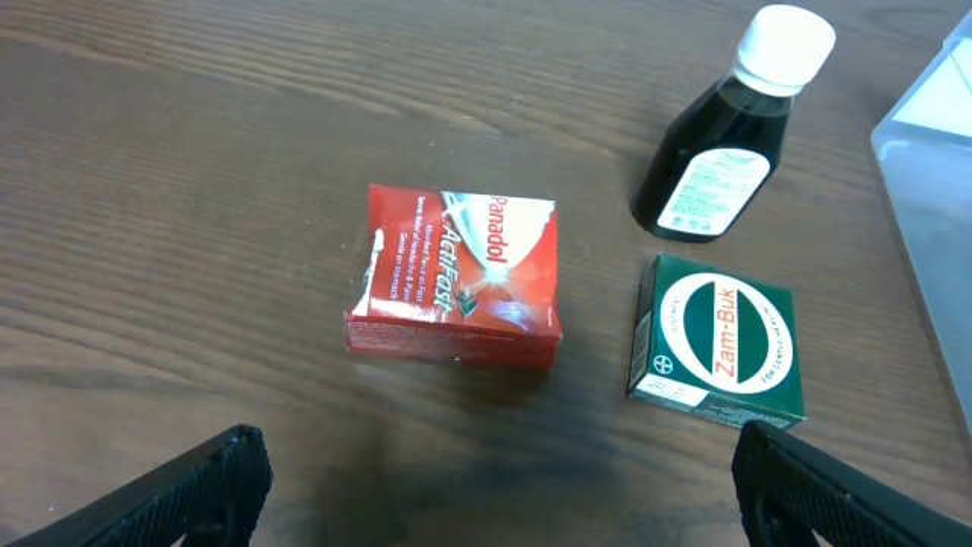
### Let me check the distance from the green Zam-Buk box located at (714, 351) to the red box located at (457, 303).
10 centimeters

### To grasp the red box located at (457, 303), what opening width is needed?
8 centimeters

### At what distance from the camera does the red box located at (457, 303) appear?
19 centimeters

